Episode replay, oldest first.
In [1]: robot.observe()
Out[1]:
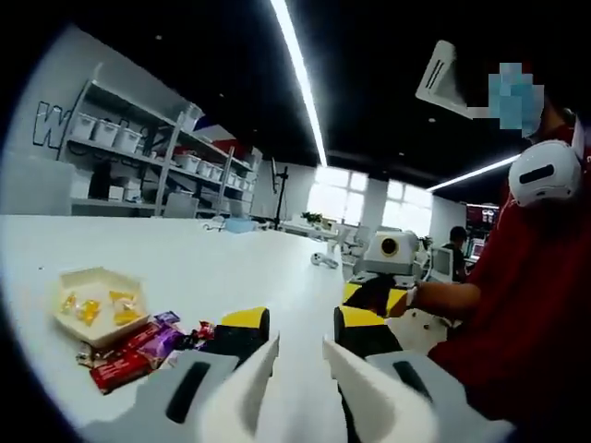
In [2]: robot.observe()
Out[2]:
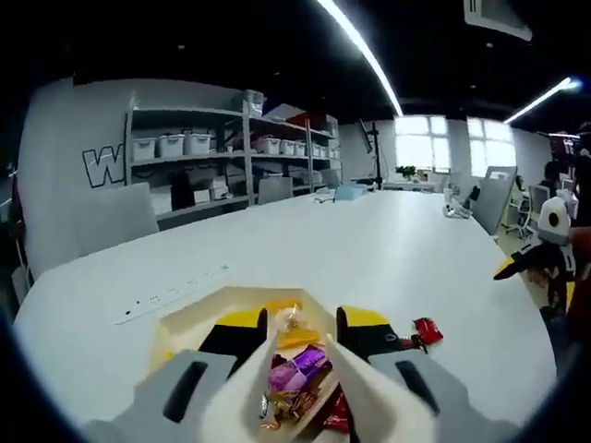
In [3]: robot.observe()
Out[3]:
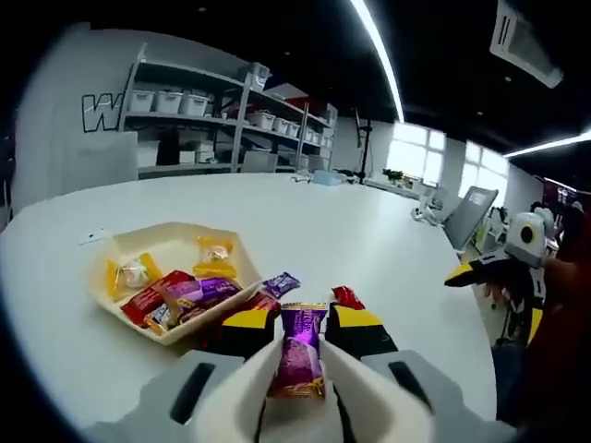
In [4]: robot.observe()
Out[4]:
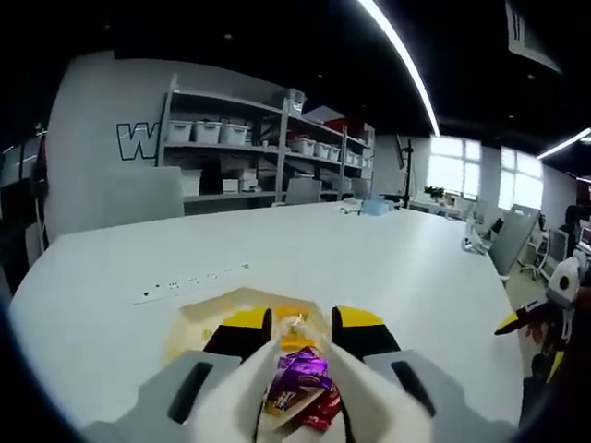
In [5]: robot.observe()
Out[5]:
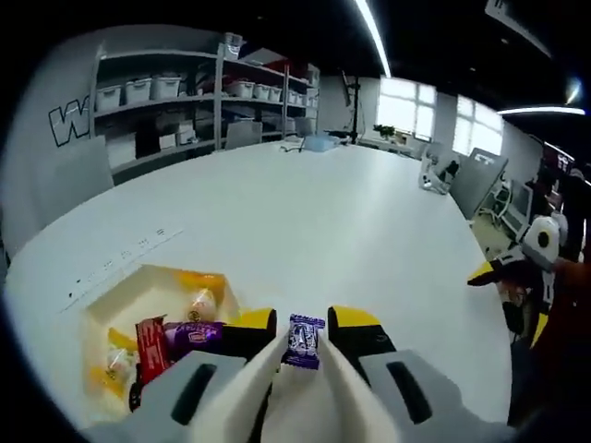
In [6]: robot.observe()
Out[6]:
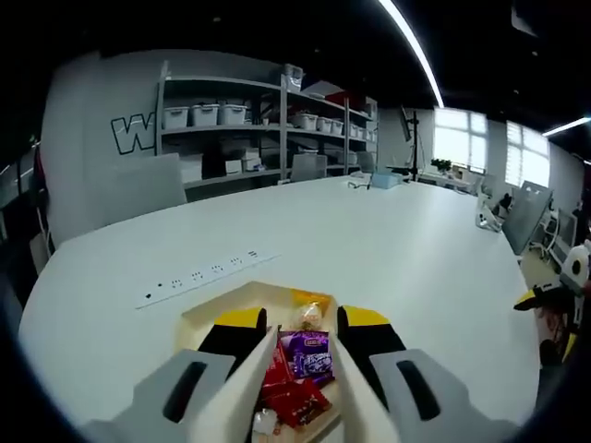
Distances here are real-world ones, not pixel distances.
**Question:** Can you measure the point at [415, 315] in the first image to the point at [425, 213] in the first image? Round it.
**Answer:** Around 3.8 m

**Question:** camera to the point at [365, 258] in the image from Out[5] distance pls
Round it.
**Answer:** Around 0.3 m

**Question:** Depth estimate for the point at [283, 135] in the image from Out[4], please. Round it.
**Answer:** Around 2.2 m

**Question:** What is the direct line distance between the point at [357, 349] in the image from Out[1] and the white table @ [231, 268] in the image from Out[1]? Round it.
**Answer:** Around 0.6 m

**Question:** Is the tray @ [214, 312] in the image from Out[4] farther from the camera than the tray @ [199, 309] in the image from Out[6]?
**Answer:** Yes

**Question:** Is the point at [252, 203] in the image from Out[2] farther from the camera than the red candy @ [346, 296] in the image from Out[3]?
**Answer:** Yes

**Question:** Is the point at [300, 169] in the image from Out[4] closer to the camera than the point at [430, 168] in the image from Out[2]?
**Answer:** Yes

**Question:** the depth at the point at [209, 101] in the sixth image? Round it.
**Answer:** Around 1.9 m

